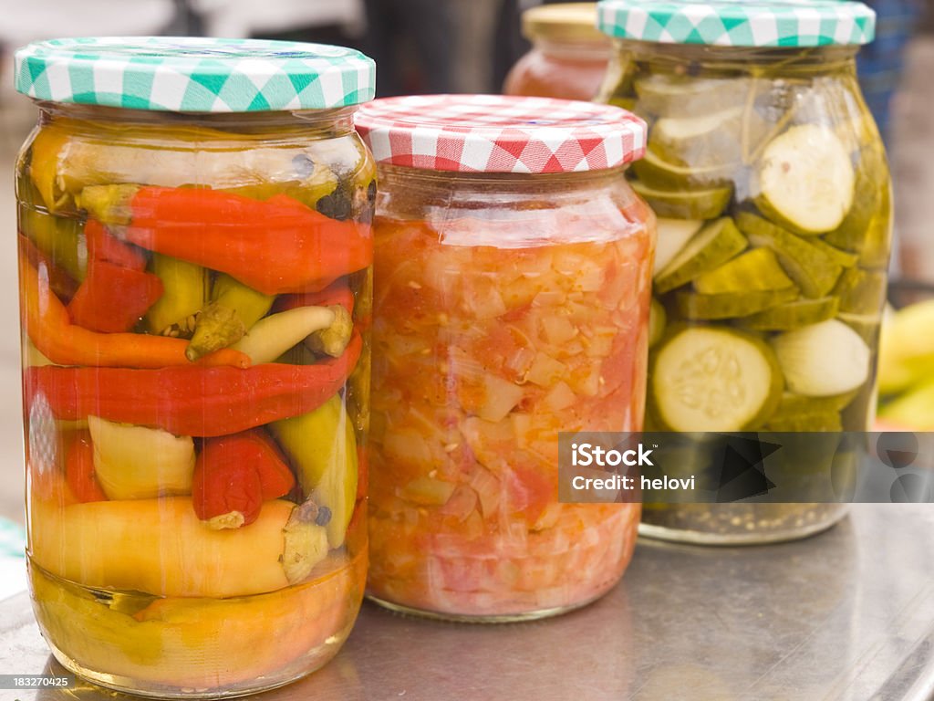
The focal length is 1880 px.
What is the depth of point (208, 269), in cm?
45.4
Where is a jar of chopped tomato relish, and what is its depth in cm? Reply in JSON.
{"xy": [503, 350], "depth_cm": 51.0}
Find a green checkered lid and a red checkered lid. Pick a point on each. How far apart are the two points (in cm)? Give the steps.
Green checkered lid: at (194, 73), depth ≈ 43.9 cm
Red checkered lid: at (499, 134), depth ≈ 49.5 cm
Gap in the image plane ≈ 7.3 cm
Depth gap = 49.5 - 43.9 = 5.6 cm
Straight-line distance = √(gap in the image plane² + depth gap²) = √(7.3² + 5.6²) = 9.2 cm
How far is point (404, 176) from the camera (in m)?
0.516
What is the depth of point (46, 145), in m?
0.464
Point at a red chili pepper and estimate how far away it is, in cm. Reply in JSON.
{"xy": [191, 392], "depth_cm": 45.9}
